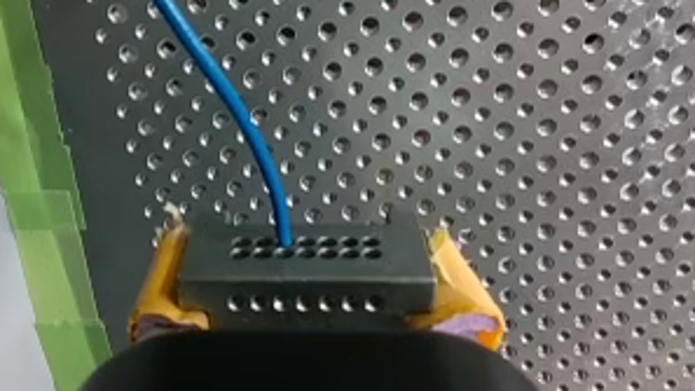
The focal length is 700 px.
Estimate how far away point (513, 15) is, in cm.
32.4
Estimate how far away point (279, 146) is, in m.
0.365
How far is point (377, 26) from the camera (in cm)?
33.3
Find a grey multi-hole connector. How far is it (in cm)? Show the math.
Pixel: (352, 279)
Edges: (181, 272), (431, 272)
Size in the image = 431 - 181 = 250 px
Real size ≈ 4.0 cm
Depth = focal length · real size / size in the image = 700 · 4.0 / 250 = 11.2 cm
